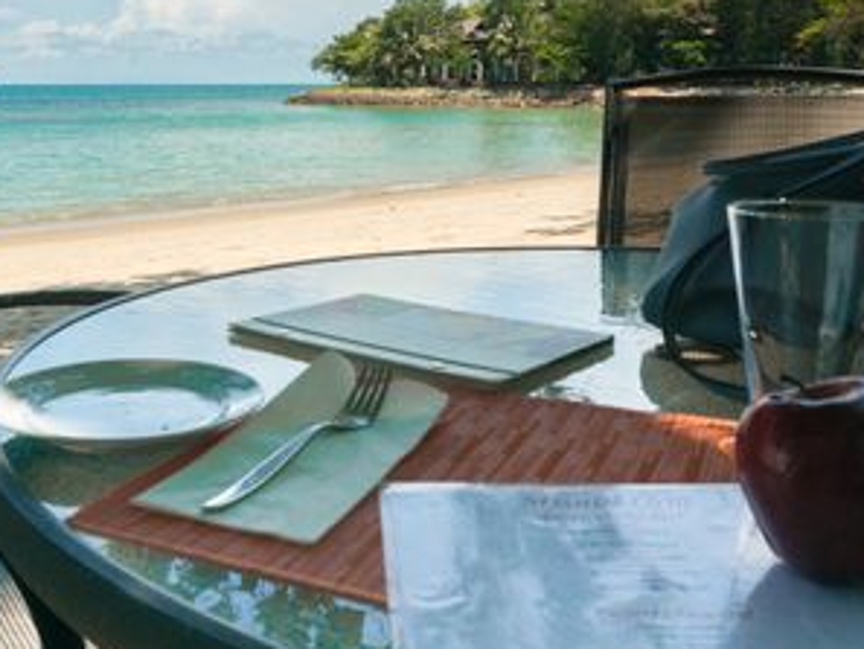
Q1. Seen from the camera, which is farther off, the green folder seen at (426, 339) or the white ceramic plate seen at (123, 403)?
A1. the green folder

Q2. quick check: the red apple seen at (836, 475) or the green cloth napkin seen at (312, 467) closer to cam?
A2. the red apple

